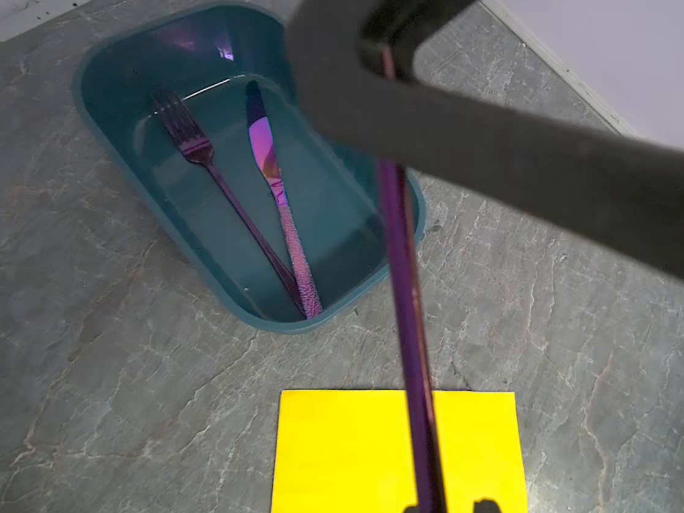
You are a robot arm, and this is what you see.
Operator: Distance of the spot at column 512, row 325 from the lens? A rough figure will do. Don't use digits.
Robot: Thirty-six centimetres.
Operator: the depth at the spot at column 170, row 65? A rough figure will do. Don't use digits.
Robot: Thirty-nine centimetres.
Operator: If I'm looking through this camera, how far away is the spot at column 493, row 424? A rough figure will do. Don't use digits.
Robot: Thirty-three centimetres.
Operator: Is distance camera to the spot at column 294, row 450 smaller than 64 centimetres? True or false?
Robot: True.
Operator: Would you say the spot at column 91, row 267 lies more than 80 centimetres from where the camera is? True or false?
Robot: False.
Operator: In this picture, how far from the camera is the spot at column 218, row 463? A rough figure will do. Don't use digits.
Robot: Thirty-one centimetres.
Operator: What's the distance to the spot at column 615, row 332 from the camera position? A rough figure will do. Don't use digits.
Robot: Thirty-six centimetres.
Operator: Estimate, in the real 3D scene, the distance from the spot at column 218, row 463 to the spot at column 91, row 267. A rough figure will do. Don't use digits.
Robot: Seventeen centimetres.
